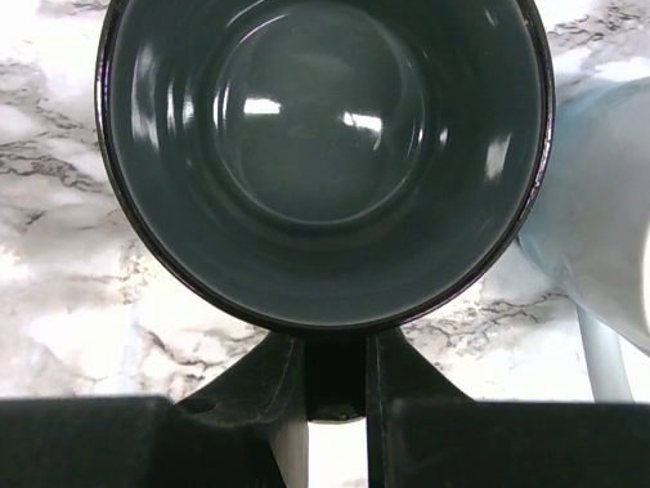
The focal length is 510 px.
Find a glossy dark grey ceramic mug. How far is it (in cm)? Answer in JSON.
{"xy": [325, 103], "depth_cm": 16.4}
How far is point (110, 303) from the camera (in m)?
0.194
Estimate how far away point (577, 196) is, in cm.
15.0
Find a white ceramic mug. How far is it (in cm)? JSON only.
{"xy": [648, 225], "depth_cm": 11.9}
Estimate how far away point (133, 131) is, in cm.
9.8
